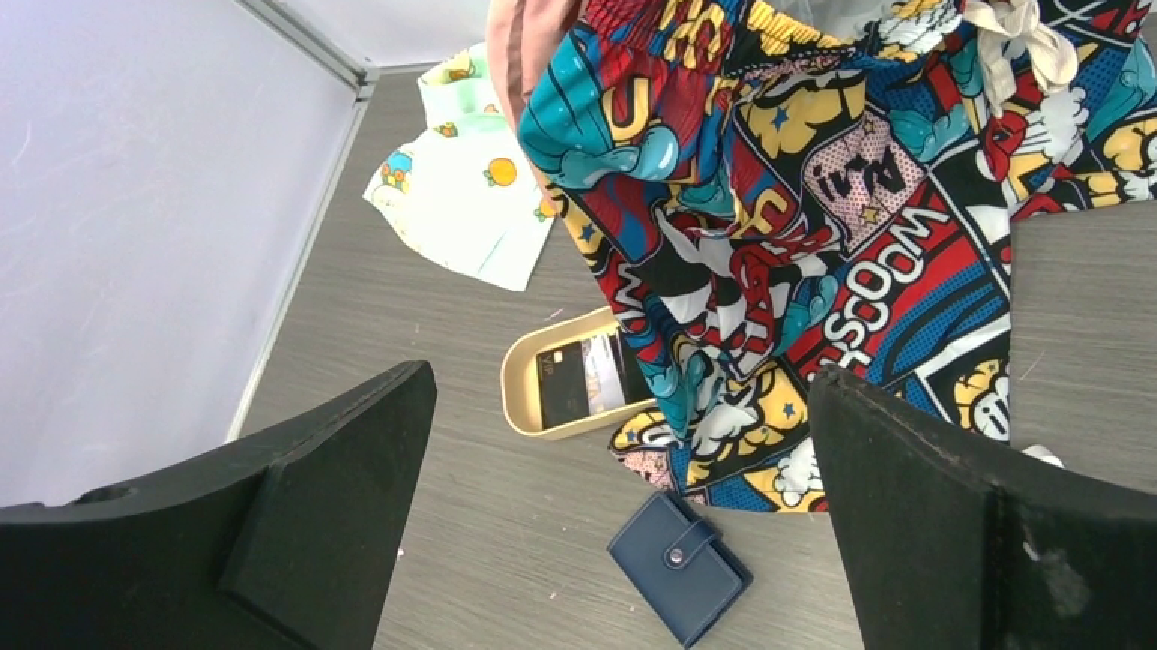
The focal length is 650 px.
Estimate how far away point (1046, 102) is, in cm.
44.2
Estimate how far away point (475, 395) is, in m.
0.699
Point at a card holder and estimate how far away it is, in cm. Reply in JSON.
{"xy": [687, 575], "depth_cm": 52.3}
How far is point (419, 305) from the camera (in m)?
0.777
